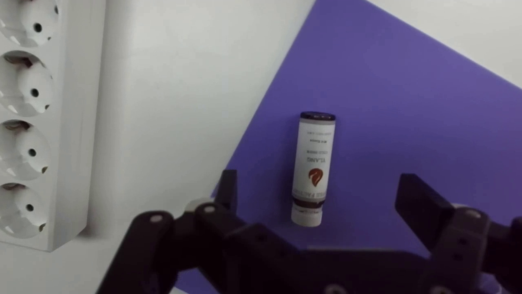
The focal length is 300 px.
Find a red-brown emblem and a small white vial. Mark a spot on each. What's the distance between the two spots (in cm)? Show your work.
Red-brown emblem: at (316, 176), depth ≈ 19.8 cm
Small white vial: at (313, 159), depth ≈ 19.6 cm
Offset in the image plane ≈ 1.2 cm
Depth offset = 19.8 − 19.6 = 0.2 cm
Total distance = √(offset in the image plane² + depth offset²) = √(1.2² + 0.2²) = 1.2 cm
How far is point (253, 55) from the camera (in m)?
0.21
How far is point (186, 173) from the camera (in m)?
0.23
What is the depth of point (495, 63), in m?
0.20
